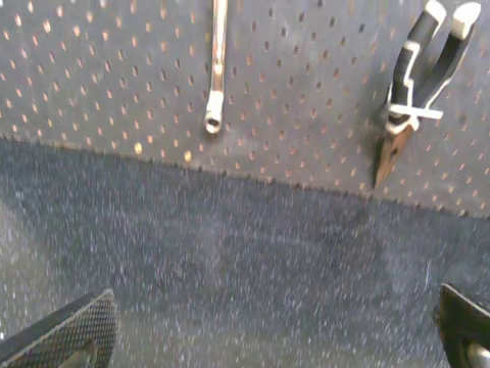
Prompt: Estimate the sideways and vertical offset of the pliers from the gripper's line of sight. Use cm. Answer in a sentence.
Response: To aim the arm at the pliers, jog it 10.8cm right and 1.7cm up.

Prompt: Which one's nearer to the gripper jaws — the pegboard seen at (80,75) or the silver wrench? Answer in a sentence.
Response: Considering the pegboard and the silver wrench, the one nearest the gripper tips turns out to be the silver wrench.

Prompt: What forward distance along the approach axis separates the fingertips from the pliers, in cm? Answer in a sentence.
Response: The axial distance from the jaws to the pliers is 22.1cm.

